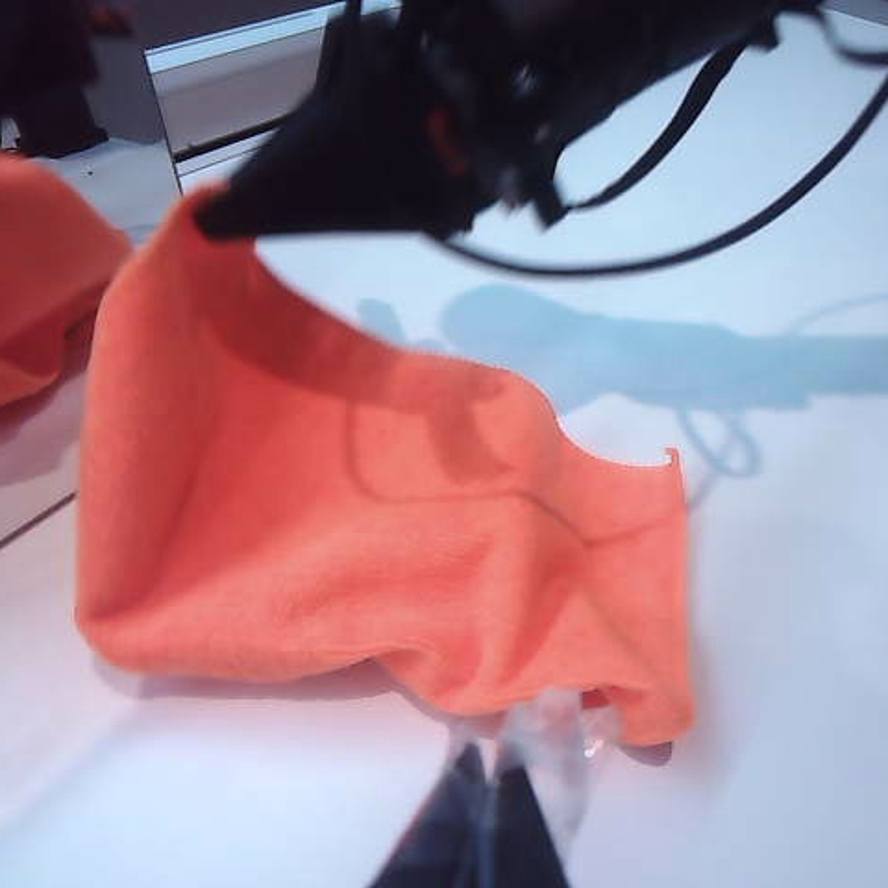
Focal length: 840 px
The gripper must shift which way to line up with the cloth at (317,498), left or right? Left.
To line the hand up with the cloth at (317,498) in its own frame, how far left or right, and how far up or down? 8.6 cm to the left, then 8.9 cm down.
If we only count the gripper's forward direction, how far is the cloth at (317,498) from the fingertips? 19.8 cm.
